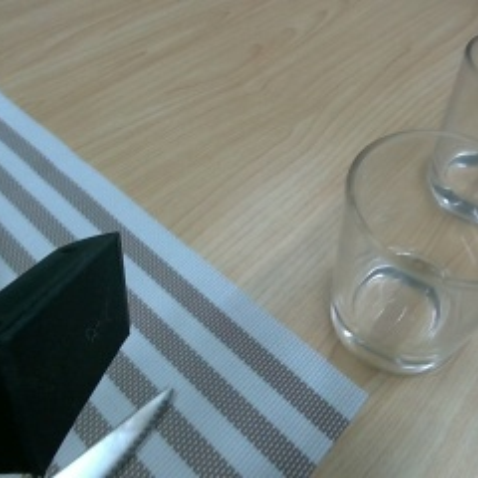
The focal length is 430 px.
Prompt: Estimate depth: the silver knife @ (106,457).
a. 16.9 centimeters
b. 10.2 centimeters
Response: a

